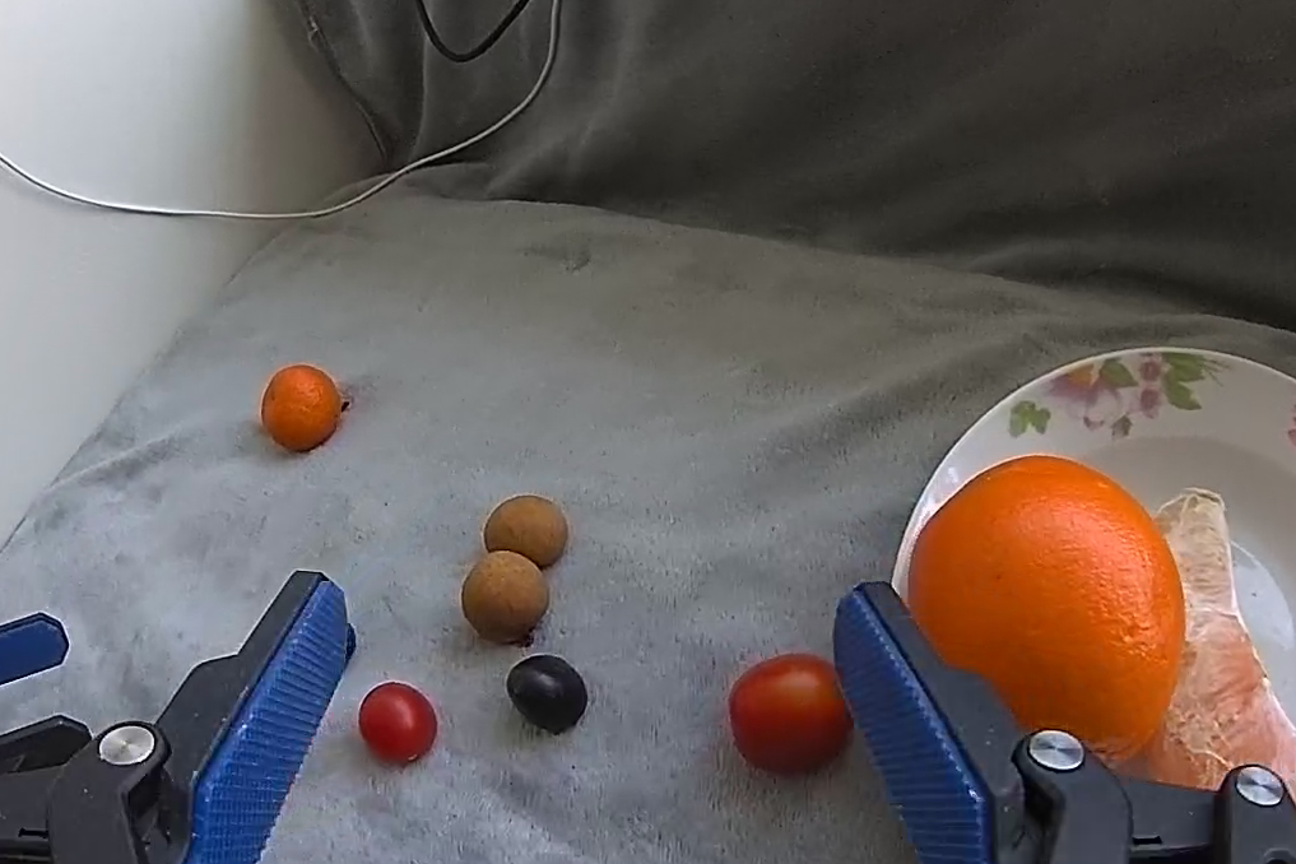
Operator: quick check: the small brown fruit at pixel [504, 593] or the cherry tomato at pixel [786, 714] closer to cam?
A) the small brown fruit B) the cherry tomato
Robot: B
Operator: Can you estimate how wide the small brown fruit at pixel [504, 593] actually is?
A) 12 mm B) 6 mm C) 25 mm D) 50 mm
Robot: C
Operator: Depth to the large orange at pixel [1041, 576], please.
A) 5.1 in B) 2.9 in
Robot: A
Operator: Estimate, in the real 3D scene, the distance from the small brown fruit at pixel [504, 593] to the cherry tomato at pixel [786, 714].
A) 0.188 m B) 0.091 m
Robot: B
